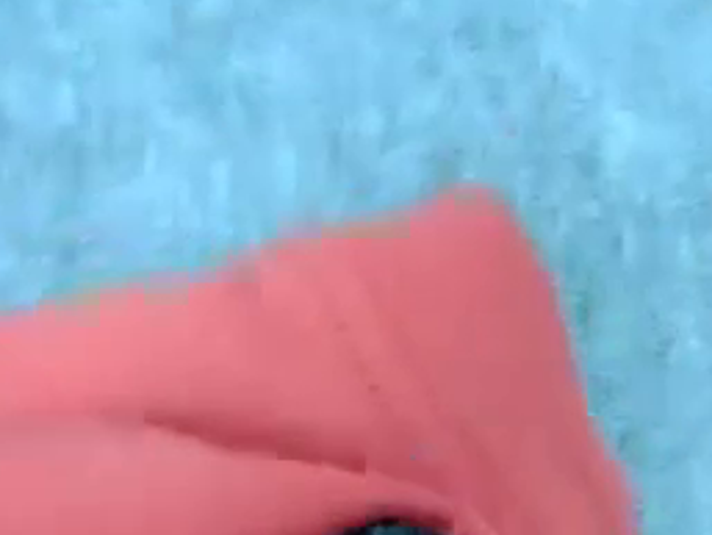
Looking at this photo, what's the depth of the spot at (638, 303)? about 18.8 cm
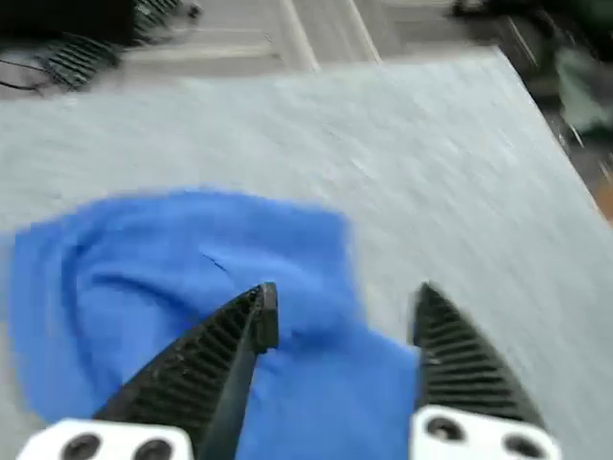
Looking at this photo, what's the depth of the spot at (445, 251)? about 28.8 cm
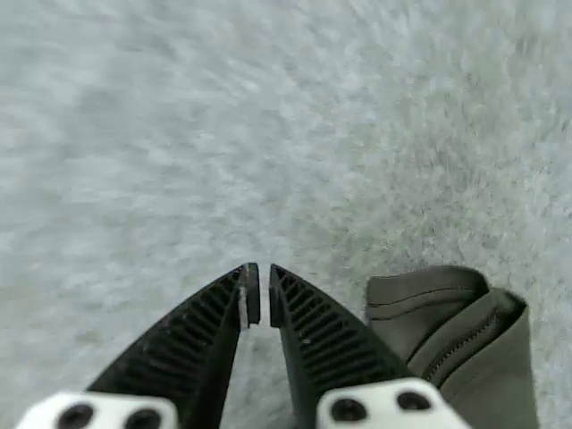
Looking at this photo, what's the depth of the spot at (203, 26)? about 16.6 cm
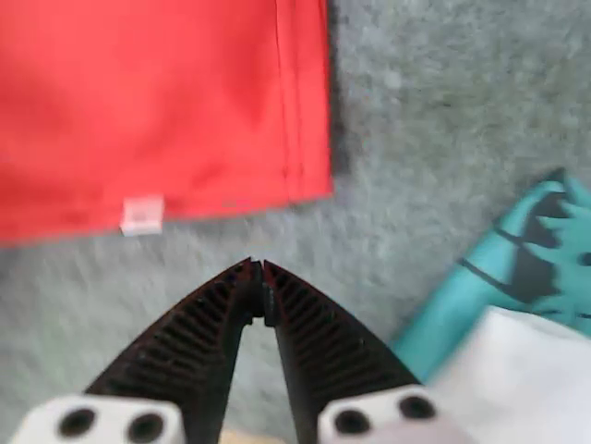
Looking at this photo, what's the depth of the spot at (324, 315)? about 10.6 cm
